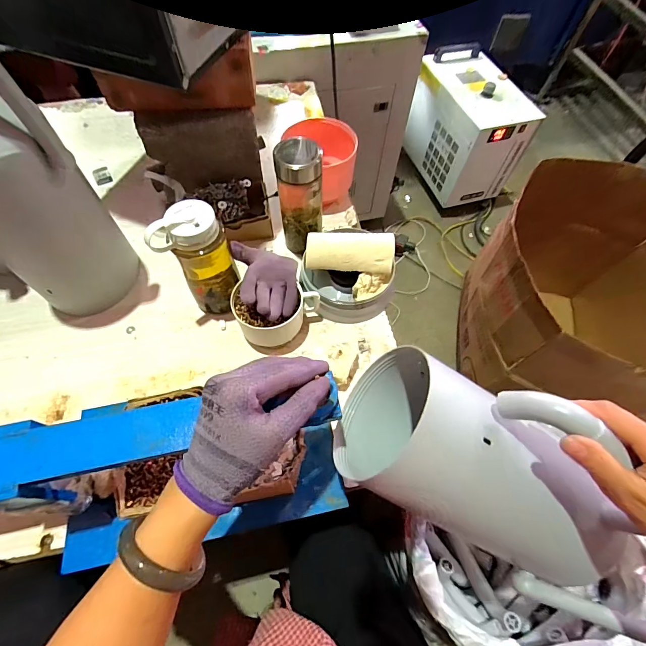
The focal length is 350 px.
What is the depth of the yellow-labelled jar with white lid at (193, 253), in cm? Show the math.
Opposite edges: (152, 222), (229, 312)
True span ≈ 17.9 cm
Apparent span = √((229 - 152)² + (312 - 222)²) = 118 px
Depth = focal length · true span / apparent span = 350 · 17.9 / 118 = 53.1 cm
